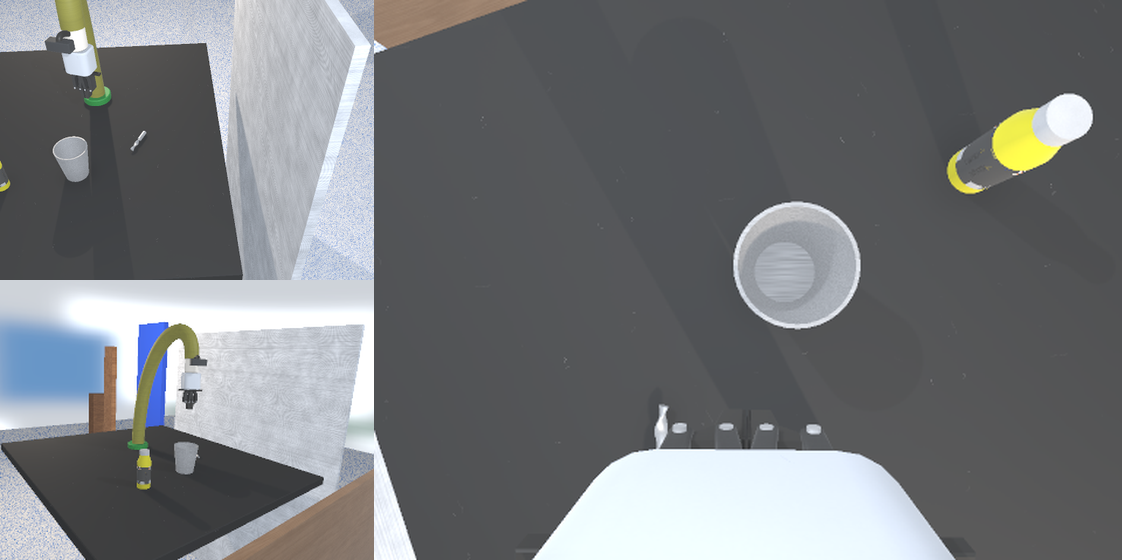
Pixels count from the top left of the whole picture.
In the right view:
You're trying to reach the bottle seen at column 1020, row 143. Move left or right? The bottle seen at column 1020, row 143? right.
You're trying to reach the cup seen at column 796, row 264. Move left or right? The cup seen at column 796, row 264? right.
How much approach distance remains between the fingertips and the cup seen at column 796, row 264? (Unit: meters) 0.213 m.
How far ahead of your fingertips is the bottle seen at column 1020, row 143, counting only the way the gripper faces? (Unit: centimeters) Approximately 12.8 cm.
